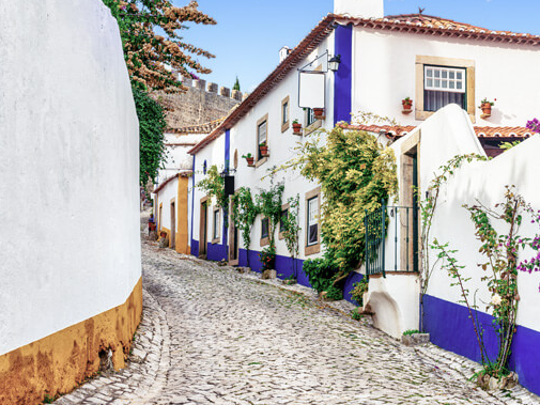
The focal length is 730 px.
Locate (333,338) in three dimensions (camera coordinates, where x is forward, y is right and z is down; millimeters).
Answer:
(9906, 861, 1852)

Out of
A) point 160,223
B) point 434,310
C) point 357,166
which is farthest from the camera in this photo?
point 160,223

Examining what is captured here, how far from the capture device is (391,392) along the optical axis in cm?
704

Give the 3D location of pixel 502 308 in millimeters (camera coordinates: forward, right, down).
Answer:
(7240, 2357, 1080)

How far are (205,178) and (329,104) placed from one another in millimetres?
11483

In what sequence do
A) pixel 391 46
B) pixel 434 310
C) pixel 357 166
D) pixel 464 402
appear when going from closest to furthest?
pixel 464 402 → pixel 434 310 → pixel 357 166 → pixel 391 46

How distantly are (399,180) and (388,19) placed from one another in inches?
203

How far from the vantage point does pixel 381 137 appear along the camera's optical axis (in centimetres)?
1251

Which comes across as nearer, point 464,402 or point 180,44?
point 464,402

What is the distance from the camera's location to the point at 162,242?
31469 millimetres

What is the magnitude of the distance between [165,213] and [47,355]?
28117 millimetres

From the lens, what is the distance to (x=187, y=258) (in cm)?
2561

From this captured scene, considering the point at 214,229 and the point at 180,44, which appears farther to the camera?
the point at 214,229

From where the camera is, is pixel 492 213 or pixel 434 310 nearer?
pixel 492 213

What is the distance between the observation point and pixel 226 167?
79.4ft

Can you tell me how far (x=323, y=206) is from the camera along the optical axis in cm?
1349

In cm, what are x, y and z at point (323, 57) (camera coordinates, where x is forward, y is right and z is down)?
(1528, 113, -308)

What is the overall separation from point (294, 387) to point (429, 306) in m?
3.36

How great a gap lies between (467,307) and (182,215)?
21716 millimetres

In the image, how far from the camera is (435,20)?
1657 cm

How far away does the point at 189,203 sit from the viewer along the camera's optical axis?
28984 millimetres

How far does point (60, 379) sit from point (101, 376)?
1101 millimetres

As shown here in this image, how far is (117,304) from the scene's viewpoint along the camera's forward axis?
7764 millimetres
